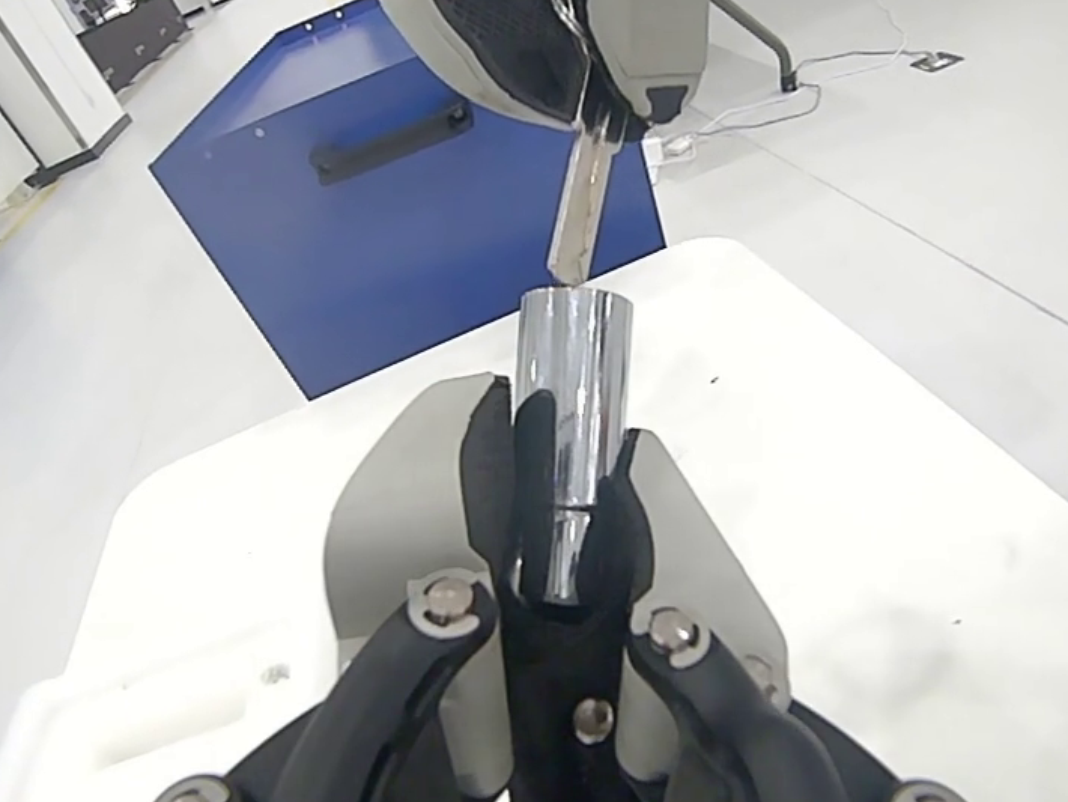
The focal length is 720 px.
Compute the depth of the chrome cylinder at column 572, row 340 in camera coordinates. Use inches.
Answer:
4.9 inches
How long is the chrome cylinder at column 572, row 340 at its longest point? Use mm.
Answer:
54 millimeters
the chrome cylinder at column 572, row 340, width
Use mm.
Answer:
18 millimeters
